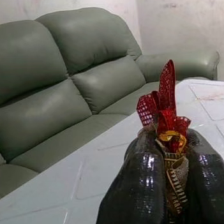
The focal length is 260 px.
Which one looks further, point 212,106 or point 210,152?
point 212,106

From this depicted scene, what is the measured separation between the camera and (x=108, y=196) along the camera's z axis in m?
0.063

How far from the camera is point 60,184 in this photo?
37.8 cm

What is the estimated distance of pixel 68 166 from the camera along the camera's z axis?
1.379 feet

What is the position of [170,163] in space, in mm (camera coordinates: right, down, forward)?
(17, 15, 72)

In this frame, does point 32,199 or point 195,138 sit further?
point 32,199

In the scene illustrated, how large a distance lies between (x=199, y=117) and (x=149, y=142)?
1.477 ft

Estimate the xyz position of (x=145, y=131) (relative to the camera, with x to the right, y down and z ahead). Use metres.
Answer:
(0.011, 0.007, 0.085)

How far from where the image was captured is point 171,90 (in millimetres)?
94

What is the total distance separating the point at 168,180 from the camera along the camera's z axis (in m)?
0.070

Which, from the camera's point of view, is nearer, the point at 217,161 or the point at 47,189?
the point at 217,161

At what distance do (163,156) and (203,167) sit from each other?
0.52 inches

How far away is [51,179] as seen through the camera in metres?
0.396

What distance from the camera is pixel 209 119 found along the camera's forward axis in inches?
18.79

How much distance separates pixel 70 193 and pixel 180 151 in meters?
0.304

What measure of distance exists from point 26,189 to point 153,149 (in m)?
0.357

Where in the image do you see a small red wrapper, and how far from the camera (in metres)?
(162, 110), 0.089 metres

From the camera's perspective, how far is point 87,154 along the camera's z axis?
0.445 metres
